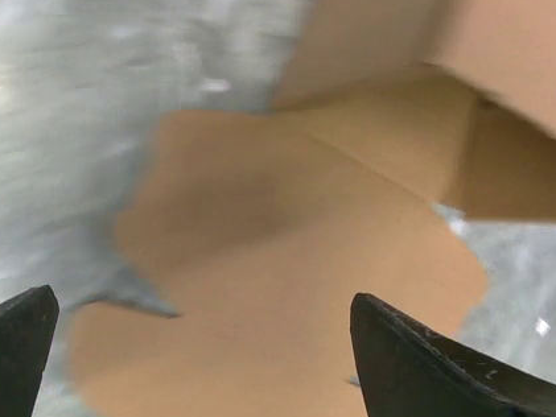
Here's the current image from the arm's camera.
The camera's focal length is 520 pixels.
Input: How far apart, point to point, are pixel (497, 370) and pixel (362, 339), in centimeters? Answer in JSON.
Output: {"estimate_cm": 4.7}
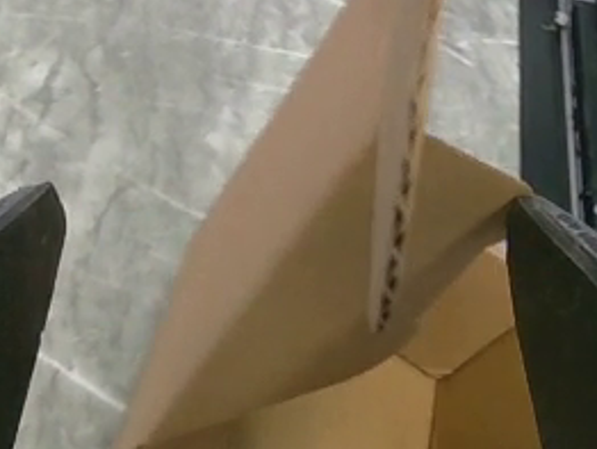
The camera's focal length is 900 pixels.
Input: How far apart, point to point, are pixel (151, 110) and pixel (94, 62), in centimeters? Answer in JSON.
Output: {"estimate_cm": 3.4}
